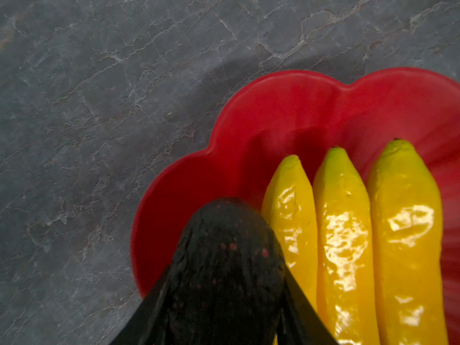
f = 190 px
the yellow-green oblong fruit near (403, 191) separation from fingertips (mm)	103
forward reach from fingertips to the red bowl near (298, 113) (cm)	6.4
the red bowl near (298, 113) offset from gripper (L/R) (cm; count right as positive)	+5.1
